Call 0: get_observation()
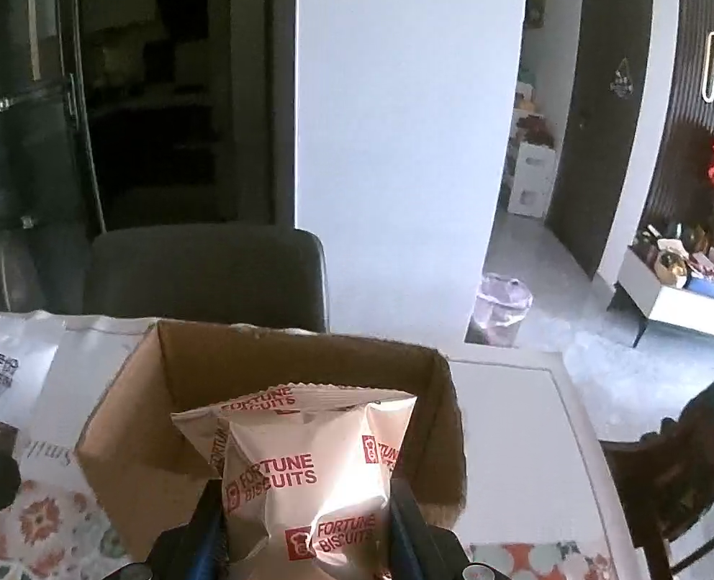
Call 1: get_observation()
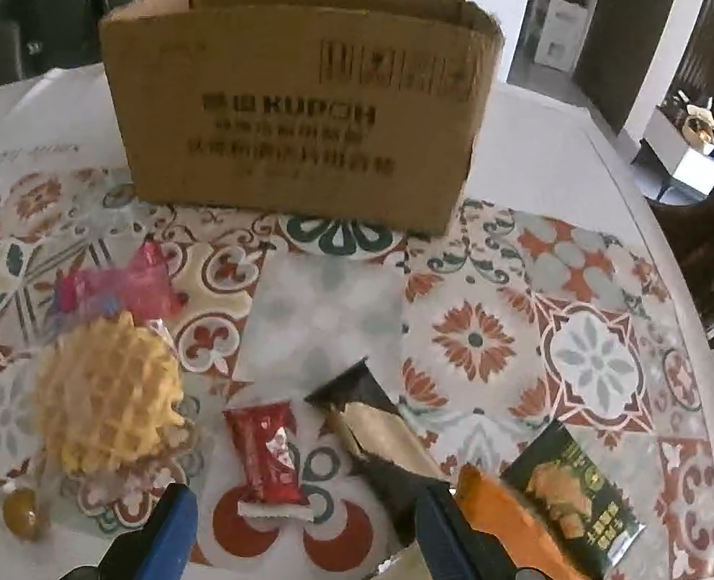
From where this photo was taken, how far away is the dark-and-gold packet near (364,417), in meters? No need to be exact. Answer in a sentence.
It's roughly 0.2m from the lens.

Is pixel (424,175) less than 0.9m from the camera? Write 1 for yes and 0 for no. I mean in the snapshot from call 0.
0

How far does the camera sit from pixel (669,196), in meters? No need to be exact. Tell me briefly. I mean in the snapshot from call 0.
Around 1.9m.

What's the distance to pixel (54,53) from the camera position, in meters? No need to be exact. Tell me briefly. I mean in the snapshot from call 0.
About 1.1m from the camera.

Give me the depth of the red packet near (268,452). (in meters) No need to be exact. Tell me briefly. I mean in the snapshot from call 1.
Roughly 0.2m.

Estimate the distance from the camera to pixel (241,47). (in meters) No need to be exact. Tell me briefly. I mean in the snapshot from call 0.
Around 1.2m.

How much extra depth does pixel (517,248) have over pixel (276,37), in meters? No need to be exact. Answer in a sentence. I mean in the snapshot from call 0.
Pixel (517,248) is 1.8m farther back.

